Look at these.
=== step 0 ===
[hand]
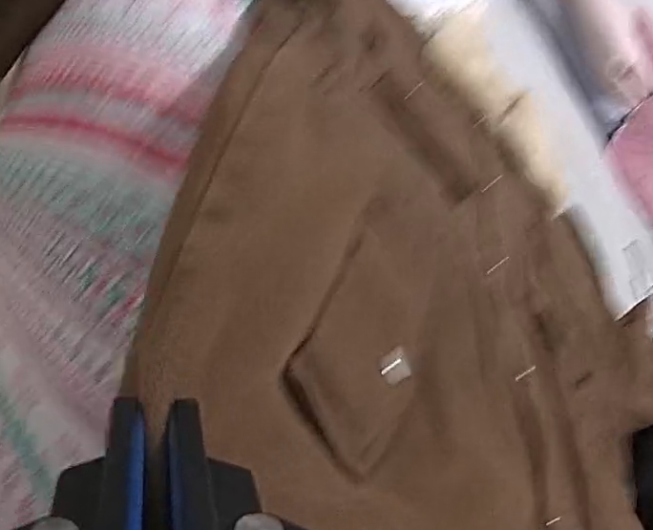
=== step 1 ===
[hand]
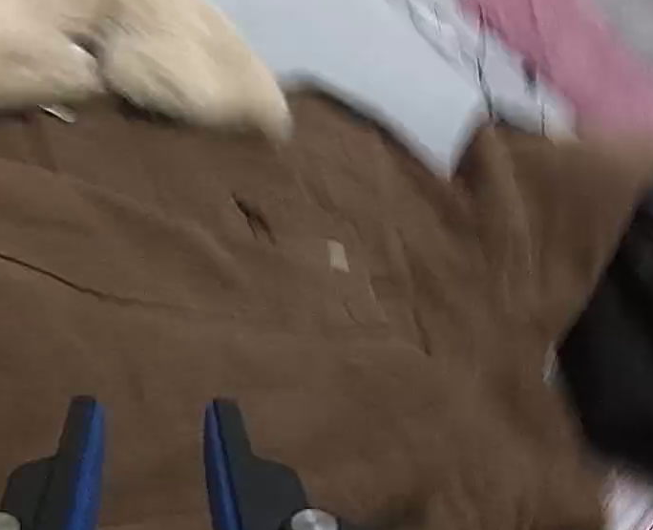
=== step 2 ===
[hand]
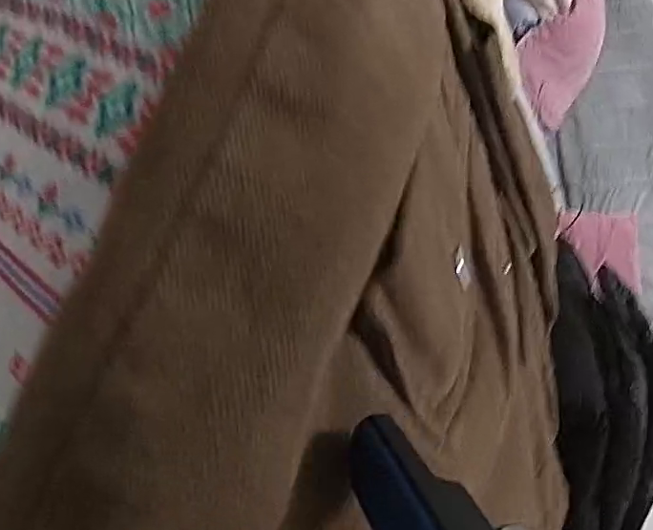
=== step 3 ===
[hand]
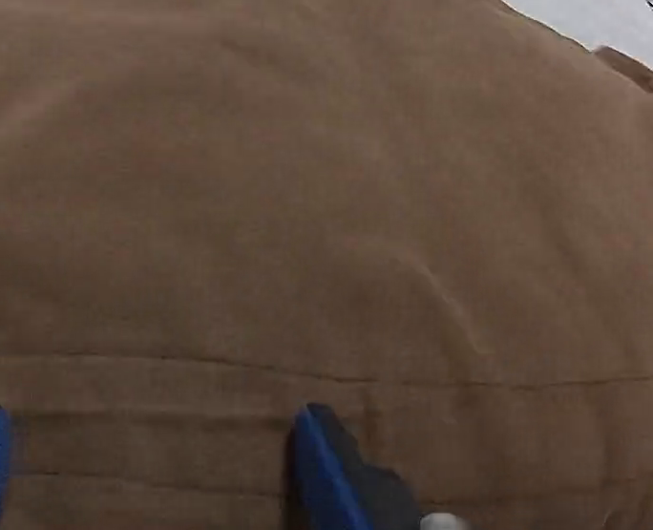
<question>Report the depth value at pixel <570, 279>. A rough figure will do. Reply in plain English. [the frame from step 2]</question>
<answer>Pixel <570, 279> sits 84 centimetres from the camera.</answer>
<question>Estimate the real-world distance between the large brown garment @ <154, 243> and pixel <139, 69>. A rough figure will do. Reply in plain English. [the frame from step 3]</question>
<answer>A string stretched from the large brown garment @ <154, 243> to pixel <139, 69> would measure 8 centimetres.</answer>
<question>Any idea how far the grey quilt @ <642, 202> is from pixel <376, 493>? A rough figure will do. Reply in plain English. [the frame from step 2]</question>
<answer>From the grey quilt @ <642, 202> to pixel <376, 493> it is 205 centimetres.</answer>
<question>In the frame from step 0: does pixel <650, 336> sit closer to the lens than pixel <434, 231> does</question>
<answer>No</answer>
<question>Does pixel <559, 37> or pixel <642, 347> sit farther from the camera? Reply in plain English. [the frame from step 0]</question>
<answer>Given pixel <559, 37> and pixel <642, 347>, the farther one from the lens is pixel <559, 37>.</answer>
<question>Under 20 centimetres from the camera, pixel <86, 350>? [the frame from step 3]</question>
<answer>Yes</answer>
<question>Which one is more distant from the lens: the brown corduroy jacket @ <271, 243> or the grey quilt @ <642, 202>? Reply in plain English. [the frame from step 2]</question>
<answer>Comparing the grey quilt @ <642, 202> and the brown corduroy jacket @ <271, 243>, the more distant object is the grey quilt.</answer>
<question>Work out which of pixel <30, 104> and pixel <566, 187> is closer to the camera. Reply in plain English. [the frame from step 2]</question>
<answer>Weighing pixel <30, 104> against pixel <566, 187> for camera distance, the nearer is pixel <30, 104>.</answer>
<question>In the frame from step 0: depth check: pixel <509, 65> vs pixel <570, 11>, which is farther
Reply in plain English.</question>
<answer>Of pixel <509, 65> and pixel <570, 11>, the more remote from the camera is pixel <570, 11>.</answer>
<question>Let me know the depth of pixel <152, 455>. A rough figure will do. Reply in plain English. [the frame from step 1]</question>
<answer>Along the camera's viewing axis, pixel <152, 455> is 20 centimetres out.</answer>
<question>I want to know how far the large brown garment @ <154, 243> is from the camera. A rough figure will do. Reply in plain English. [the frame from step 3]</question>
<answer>The large brown garment @ <154, 243> has a depth from the camera of 14 centimetres.</answer>
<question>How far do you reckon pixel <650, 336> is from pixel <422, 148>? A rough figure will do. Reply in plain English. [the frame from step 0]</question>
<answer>From pixel <650, 336> to pixel <422, 148> it is 51 centimetres.</answer>
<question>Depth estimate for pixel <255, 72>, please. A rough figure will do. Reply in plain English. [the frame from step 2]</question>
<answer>The camera sees pixel <255, 72> at a depth of 12 centimetres.</answer>
